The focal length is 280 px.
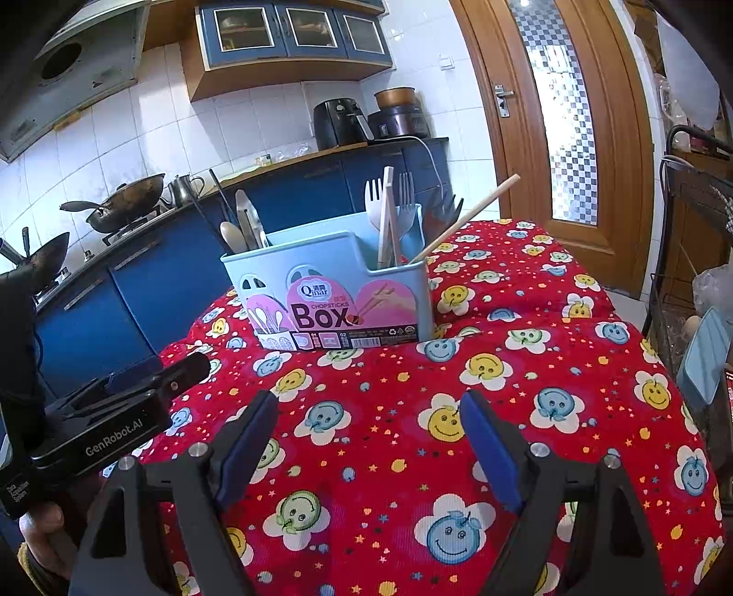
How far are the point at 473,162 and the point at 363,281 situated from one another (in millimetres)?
1468

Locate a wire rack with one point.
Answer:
[696,239]

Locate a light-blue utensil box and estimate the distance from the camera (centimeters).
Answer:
[339, 284], 22.6 centimeters

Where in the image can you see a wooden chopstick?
(468,216)

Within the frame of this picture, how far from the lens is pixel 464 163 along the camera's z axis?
1.33m

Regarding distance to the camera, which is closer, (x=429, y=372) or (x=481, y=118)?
(x=429, y=372)

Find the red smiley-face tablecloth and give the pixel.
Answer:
(526, 404)

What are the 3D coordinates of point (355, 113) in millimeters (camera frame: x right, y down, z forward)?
(-58, -967, 1069)

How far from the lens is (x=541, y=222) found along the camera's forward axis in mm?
1207

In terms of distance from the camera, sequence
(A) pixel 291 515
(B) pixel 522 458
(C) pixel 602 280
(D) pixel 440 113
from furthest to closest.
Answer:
(D) pixel 440 113 → (C) pixel 602 280 → (A) pixel 291 515 → (B) pixel 522 458

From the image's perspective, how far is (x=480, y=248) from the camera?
1.237ft

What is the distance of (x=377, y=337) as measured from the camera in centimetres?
25.0

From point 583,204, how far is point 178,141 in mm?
1911

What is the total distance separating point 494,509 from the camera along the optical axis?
0.11 m

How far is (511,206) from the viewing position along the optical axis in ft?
4.20

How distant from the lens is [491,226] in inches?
17.54

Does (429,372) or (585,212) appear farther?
(585,212)

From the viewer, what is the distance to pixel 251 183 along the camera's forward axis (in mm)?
719

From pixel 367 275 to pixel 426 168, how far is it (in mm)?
1312

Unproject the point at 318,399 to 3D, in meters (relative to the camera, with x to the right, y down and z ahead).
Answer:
(-0.039, 0.063, 0.211)

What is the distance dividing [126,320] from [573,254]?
1854 mm
